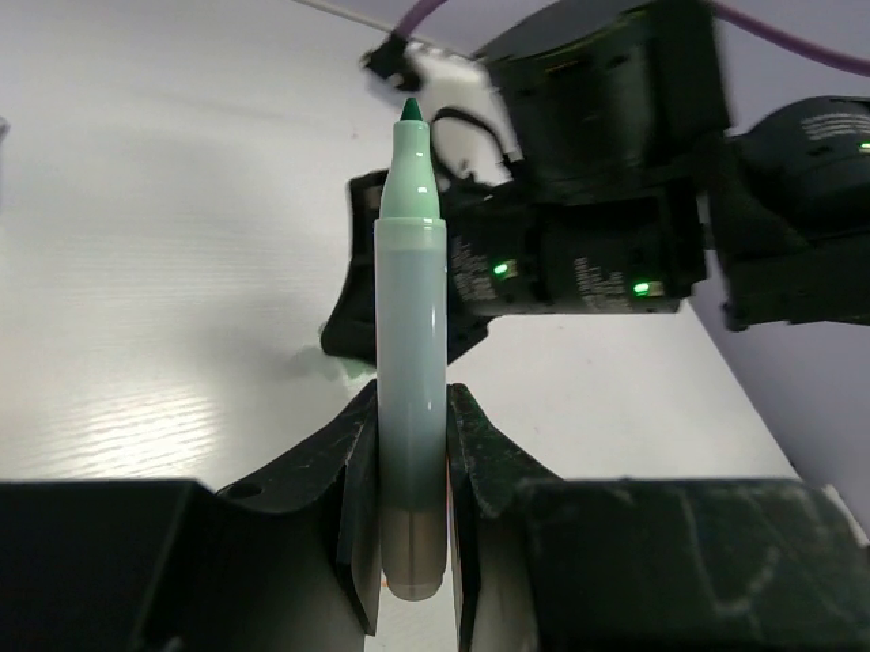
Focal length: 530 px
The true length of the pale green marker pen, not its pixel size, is 0.10 m.
